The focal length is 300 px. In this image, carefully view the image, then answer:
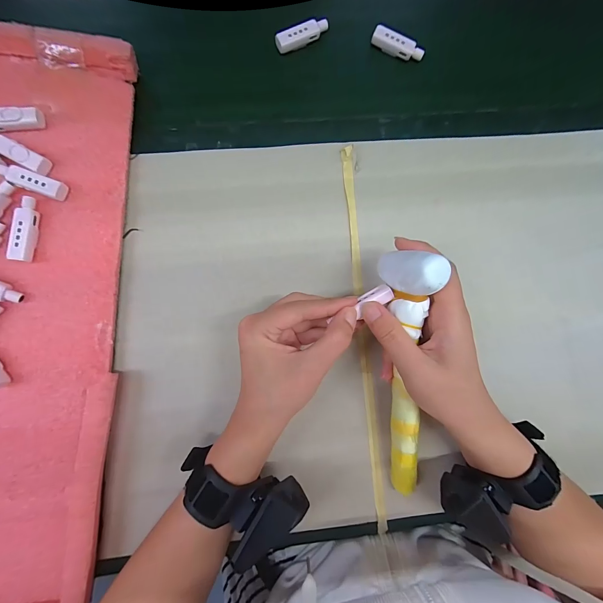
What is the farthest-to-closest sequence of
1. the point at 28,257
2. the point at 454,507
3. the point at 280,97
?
the point at 280,97 > the point at 28,257 > the point at 454,507

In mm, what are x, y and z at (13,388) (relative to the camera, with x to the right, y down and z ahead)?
(-247, 75, 260)

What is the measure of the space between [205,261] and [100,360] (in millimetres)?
127

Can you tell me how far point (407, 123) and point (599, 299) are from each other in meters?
0.276

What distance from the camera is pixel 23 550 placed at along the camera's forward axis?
24.8 centimetres

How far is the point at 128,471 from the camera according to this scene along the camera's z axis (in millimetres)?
274

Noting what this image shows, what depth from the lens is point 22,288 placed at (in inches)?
10.50

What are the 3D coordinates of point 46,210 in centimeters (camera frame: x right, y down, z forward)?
(-22.8, -8.2, 27.1)

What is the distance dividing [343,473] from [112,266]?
0.287 m

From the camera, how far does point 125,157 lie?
0.287m

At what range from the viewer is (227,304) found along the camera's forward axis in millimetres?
296

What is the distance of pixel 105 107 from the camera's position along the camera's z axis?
28.5 centimetres

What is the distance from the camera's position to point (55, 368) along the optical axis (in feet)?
0.864

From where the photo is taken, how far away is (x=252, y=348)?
0.226 m

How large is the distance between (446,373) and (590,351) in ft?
0.727

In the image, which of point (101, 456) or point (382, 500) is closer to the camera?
point (101, 456)

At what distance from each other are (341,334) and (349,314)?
0.022 metres

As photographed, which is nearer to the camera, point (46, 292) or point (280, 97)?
point (46, 292)

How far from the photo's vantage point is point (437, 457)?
0.298 metres

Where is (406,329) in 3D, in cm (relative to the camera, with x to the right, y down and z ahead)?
(8.1, 2.1, 23.1)

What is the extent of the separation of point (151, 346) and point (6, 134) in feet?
0.749

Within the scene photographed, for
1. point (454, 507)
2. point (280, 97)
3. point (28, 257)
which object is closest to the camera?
point (454, 507)

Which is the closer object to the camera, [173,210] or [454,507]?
[454,507]
